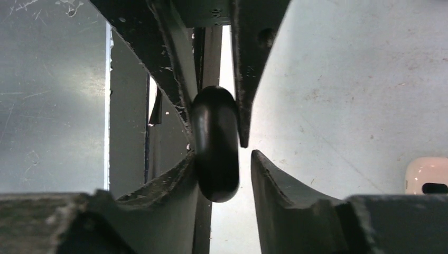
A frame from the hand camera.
[request] How far would the fingers have to move in a straight line to touch the small pale pink case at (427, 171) (centimeters)? No need to be exact.
[reply] Approximately 19 cm
